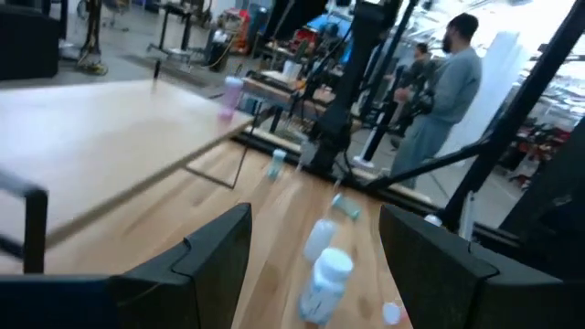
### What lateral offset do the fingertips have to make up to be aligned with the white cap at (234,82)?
10.1 cm to the left

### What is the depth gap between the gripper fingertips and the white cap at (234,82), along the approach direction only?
36.1 cm

